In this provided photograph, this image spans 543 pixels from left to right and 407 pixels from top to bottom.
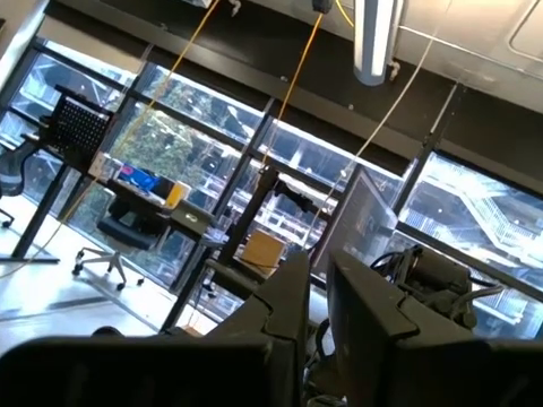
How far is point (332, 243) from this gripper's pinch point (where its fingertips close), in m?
1.07

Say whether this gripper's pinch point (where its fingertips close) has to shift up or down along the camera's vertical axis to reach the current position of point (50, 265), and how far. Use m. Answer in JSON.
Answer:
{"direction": "down", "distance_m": 0.475}

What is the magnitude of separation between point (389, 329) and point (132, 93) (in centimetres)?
408.6

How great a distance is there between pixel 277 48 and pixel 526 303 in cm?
317.5

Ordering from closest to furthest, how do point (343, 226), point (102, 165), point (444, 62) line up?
point (343, 226), point (102, 165), point (444, 62)

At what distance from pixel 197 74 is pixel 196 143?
26.62 inches

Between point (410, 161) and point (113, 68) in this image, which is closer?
point (410, 161)

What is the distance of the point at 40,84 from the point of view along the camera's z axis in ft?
12.71

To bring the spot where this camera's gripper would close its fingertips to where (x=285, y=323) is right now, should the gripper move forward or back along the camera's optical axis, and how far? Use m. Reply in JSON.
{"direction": "back", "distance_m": 0.045}

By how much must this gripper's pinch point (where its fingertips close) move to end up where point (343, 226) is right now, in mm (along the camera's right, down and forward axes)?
(219, 55, 1071)

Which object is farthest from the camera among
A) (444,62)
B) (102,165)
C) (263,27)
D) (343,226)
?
(263,27)

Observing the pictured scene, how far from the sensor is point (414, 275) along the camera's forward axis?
40.0cm

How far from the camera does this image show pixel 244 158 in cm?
348.0

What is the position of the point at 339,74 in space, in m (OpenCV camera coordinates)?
(0.607, -1.147, 3.228)

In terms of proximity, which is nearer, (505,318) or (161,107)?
(505,318)

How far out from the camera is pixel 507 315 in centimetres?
311.8

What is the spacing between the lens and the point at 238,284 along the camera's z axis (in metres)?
1.24

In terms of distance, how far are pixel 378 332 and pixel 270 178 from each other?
1283mm

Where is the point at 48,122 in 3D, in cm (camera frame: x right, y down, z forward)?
(-143.6, -52.0, 239.0)

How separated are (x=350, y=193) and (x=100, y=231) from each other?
9.305ft

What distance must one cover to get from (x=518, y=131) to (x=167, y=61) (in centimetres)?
323.9

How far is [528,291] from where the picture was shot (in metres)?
3.07

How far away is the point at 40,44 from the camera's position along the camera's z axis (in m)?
3.88

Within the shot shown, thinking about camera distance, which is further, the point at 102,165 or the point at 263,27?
the point at 263,27

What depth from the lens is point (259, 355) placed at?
0.03 m

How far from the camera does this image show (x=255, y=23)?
3.41 metres

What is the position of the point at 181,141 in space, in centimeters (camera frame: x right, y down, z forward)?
(-88.0, -60.4, 362.5)
